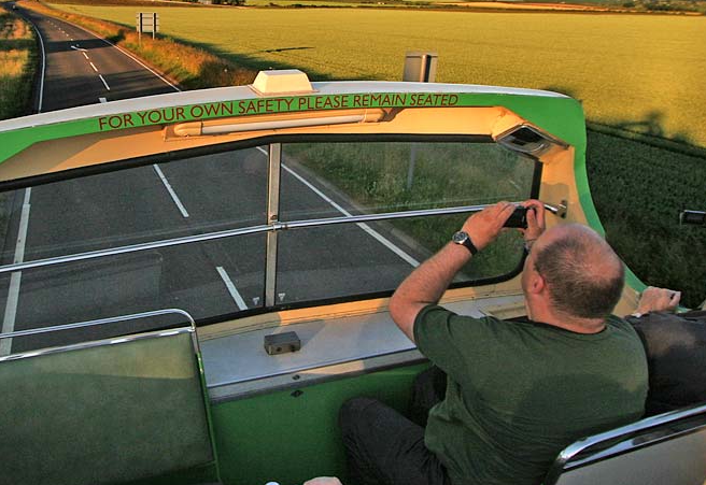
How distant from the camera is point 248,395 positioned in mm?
2679

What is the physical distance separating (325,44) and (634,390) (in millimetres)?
43163

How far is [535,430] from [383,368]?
976 mm

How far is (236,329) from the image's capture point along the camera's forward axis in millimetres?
3209

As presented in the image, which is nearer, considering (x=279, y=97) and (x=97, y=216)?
(x=279, y=97)

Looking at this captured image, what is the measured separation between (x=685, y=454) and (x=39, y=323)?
2.81 m

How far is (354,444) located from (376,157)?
1.53 m

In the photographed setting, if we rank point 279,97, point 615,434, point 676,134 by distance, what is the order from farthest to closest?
point 676,134 > point 279,97 > point 615,434

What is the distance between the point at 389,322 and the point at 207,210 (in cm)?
113

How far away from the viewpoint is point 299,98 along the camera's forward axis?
8.42ft

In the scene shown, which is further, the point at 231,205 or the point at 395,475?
the point at 231,205

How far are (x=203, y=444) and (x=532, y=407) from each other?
4.07 ft

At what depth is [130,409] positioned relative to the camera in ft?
7.89

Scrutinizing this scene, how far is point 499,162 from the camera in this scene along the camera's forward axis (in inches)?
143

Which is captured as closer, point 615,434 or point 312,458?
point 615,434

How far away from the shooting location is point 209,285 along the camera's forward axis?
3.50 meters

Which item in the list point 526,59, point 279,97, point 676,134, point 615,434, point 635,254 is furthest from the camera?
point 526,59

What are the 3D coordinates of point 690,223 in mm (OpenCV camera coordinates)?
(1549, -97, 3131)

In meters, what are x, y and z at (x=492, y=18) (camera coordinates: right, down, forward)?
(14.94, -24.24, 69.53)

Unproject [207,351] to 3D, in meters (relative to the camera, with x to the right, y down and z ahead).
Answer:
(-0.70, 0.52, 3.03)

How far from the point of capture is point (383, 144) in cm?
332

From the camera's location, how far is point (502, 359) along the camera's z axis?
2091 millimetres

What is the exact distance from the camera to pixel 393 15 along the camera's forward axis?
74.3 metres
